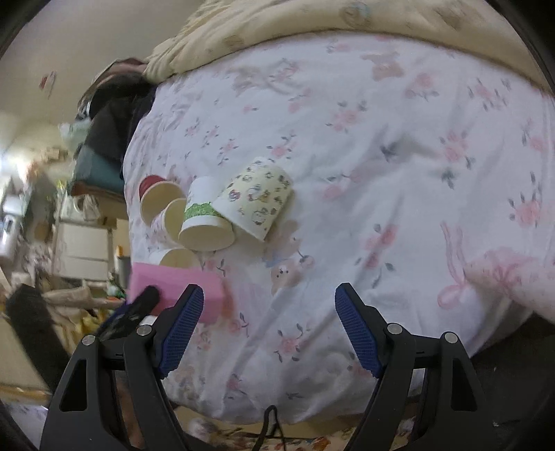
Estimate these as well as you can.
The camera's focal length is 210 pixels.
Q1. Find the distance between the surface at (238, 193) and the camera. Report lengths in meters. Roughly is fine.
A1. 0.20 m

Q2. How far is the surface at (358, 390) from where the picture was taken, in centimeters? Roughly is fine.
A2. 14 cm

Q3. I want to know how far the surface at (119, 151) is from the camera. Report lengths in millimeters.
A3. 609 mm

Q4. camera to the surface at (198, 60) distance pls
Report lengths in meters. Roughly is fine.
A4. 0.43 m

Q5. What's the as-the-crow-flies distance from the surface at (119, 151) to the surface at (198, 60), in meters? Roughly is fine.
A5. 0.44 m

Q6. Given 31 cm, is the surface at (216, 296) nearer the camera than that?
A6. Yes

